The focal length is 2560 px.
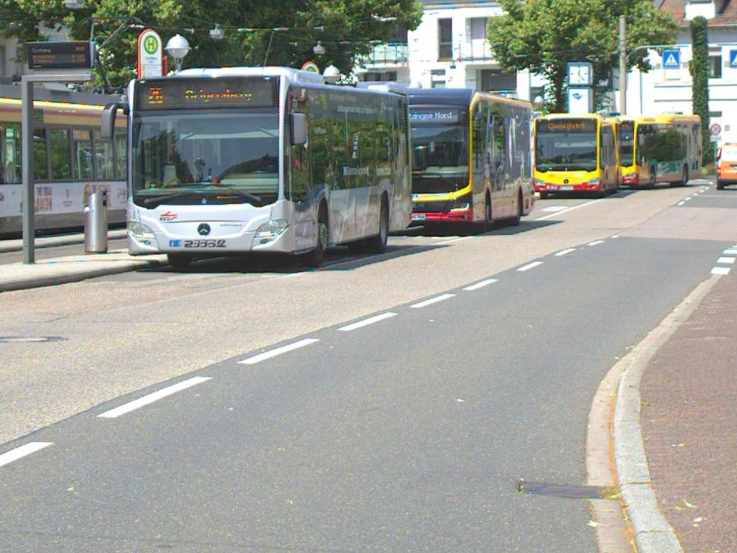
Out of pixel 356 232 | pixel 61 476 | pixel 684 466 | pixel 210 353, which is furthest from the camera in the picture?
pixel 356 232

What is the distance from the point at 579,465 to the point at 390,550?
3.31 metres

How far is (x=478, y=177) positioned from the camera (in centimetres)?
5674

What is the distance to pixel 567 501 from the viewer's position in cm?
1278

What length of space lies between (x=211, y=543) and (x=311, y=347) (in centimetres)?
1165

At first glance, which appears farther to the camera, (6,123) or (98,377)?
(6,123)

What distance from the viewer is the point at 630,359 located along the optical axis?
2187 cm

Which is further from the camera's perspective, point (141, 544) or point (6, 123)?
point (6, 123)

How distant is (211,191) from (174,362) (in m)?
17.6

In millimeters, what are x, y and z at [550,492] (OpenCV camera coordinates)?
(921, 1082, 13019)

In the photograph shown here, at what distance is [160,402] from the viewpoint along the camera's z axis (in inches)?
669

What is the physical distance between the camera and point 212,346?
73.4 ft

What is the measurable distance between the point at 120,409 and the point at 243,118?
2182cm

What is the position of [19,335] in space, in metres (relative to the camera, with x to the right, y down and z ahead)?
(-3.20, 0.54, 23.37)

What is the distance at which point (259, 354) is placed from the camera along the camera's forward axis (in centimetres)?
2124

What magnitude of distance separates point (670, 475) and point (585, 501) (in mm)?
848

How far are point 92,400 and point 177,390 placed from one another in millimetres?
829

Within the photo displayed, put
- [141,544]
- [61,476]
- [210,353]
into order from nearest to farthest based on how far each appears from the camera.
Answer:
[141,544]
[61,476]
[210,353]

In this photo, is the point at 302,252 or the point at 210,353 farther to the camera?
the point at 302,252

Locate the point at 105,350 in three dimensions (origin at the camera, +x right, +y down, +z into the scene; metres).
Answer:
(-2.20, 0.62, 21.37)

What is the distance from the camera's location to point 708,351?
2145 centimetres

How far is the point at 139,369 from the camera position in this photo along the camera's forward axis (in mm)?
19568

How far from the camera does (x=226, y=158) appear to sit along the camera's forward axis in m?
40.4
